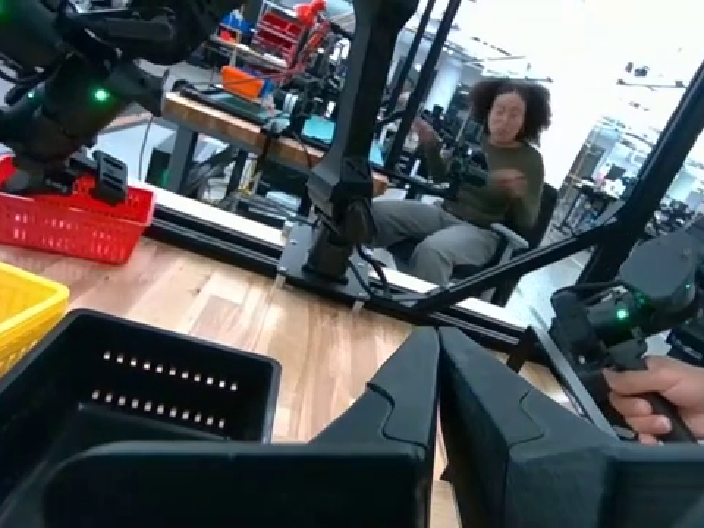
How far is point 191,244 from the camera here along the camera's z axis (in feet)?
2.029

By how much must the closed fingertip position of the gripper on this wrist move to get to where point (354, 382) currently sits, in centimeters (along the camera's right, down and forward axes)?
(-1.8, 10.0, 37.7)

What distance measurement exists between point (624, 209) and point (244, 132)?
124.0 centimetres

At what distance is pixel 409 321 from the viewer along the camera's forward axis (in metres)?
0.655

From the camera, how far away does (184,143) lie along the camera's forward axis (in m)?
1.606

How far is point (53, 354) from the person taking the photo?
0.264 metres

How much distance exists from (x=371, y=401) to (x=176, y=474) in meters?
0.038

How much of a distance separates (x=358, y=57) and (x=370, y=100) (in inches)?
1.85

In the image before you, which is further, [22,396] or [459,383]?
[22,396]

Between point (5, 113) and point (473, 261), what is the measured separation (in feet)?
3.968

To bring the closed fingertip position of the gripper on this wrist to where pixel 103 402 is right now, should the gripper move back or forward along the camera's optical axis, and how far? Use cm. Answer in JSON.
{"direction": "forward", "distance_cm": 20.0}

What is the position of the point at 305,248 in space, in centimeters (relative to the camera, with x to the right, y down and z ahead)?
(-6.4, -2.2, 69.4)

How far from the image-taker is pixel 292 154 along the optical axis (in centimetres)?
162.4

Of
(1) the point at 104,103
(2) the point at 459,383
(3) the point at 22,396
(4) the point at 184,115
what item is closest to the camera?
(2) the point at 459,383

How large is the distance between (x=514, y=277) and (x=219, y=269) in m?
0.385

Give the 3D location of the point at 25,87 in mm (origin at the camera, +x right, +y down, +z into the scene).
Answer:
(-279, -152, 438)

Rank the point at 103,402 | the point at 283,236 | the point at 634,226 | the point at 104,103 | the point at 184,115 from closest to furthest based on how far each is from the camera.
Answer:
the point at 103,402
the point at 104,103
the point at 634,226
the point at 283,236
the point at 184,115

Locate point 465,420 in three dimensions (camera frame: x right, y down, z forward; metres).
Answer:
(0.018, 0.025, 0.075)

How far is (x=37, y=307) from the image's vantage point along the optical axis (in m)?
0.248

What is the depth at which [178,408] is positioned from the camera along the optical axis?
12.19 inches

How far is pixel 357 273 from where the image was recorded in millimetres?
659

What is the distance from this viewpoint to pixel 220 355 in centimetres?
30.0

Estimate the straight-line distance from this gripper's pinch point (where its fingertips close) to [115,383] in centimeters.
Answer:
26.2

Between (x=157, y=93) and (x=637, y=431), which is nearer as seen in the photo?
(x=637, y=431)

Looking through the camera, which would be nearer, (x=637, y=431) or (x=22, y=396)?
(x=22, y=396)

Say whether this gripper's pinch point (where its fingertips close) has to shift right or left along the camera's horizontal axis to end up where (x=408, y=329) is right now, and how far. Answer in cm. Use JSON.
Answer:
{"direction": "right", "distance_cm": 5.6}

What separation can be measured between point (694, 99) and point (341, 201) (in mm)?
449
